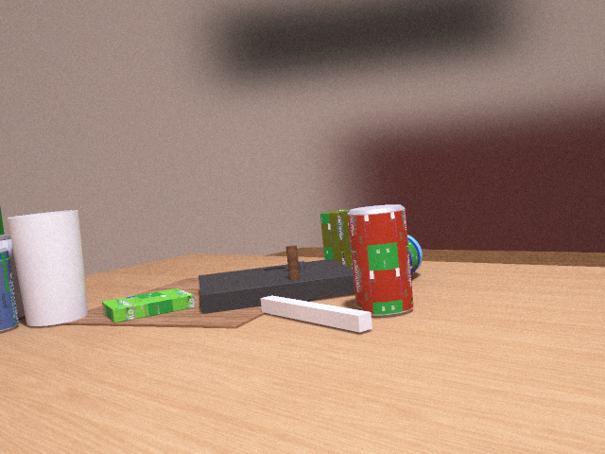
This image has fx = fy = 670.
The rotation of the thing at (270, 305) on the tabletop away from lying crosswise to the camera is 53 deg.
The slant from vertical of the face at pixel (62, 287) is 2 deg.
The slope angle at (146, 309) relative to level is 90 deg.
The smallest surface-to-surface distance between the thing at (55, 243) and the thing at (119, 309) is 2.3 centimeters.
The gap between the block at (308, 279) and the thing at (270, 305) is 2.9 centimeters.
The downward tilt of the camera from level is 5 deg.
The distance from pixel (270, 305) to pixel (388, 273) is 15.9 centimeters.
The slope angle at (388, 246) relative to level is 90 deg.
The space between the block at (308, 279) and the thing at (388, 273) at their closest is 8.1 centimeters.
